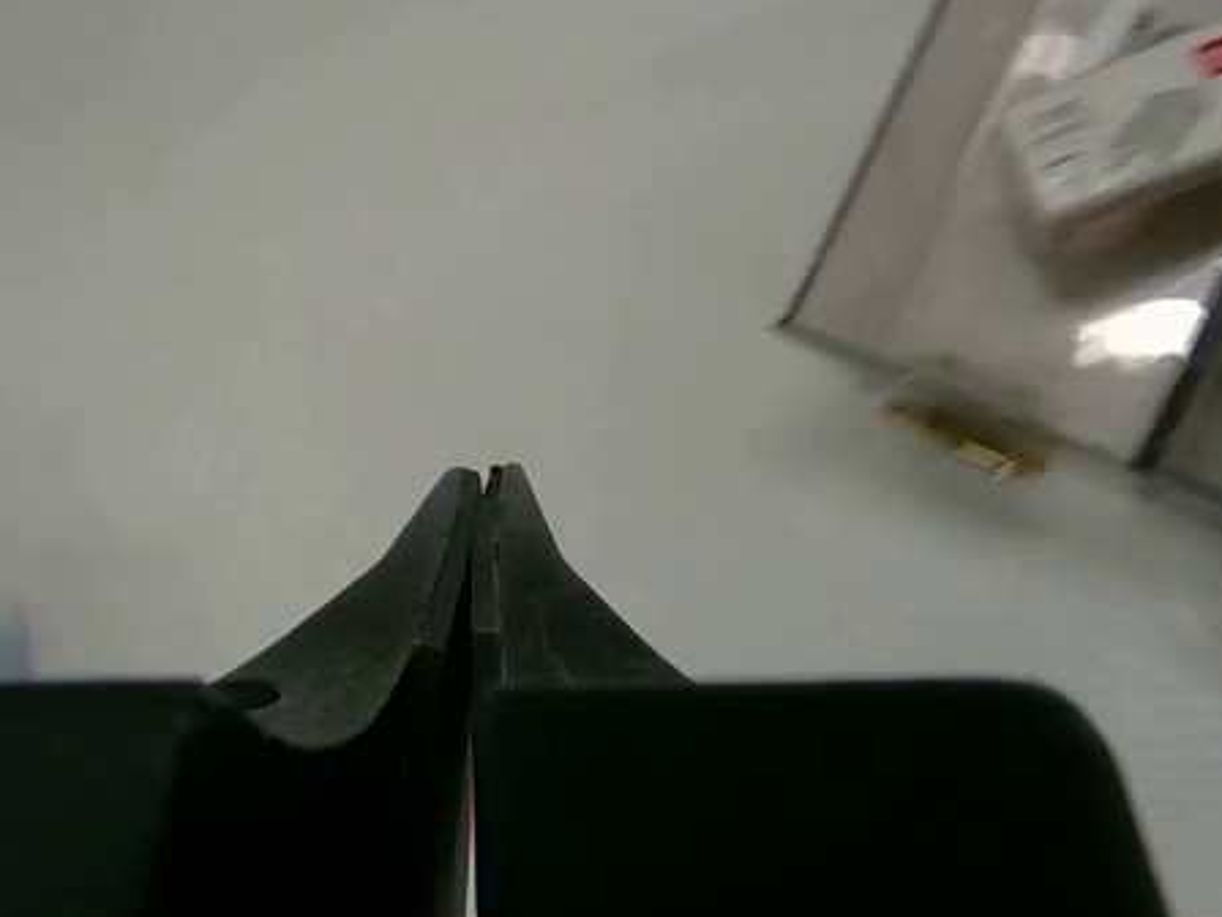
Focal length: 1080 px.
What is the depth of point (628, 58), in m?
0.363
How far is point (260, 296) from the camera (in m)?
0.432
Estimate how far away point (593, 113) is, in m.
0.365
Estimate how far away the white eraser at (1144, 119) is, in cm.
23.9
